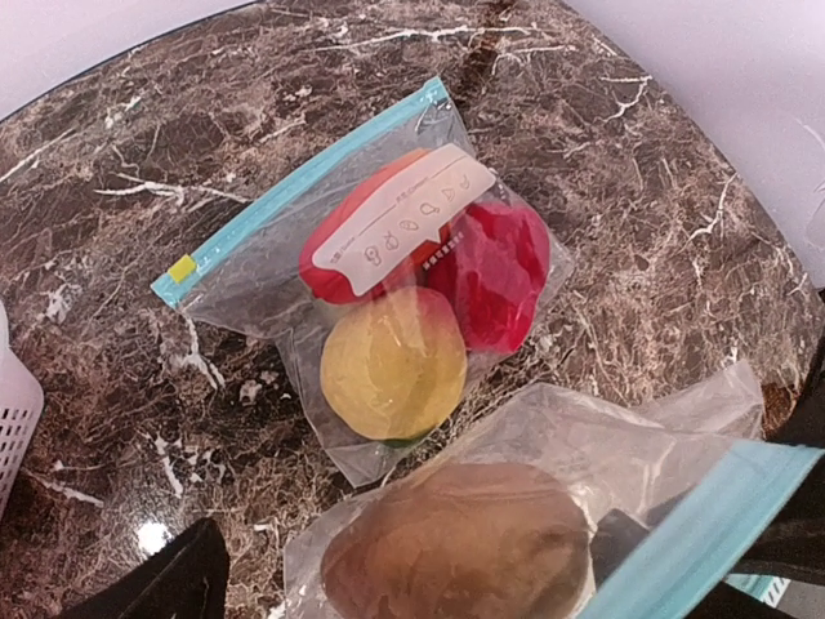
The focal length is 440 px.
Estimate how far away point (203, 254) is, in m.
0.215
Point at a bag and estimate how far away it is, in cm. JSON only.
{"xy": [393, 270], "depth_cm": 20.1}
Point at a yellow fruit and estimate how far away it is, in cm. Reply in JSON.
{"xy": [393, 360], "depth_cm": 20.1}
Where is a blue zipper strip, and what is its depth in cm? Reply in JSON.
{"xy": [227, 239], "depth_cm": 22.0}
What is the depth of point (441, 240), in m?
0.213
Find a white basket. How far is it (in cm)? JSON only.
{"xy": [21, 393], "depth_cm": 18.3}
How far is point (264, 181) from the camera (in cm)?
30.9
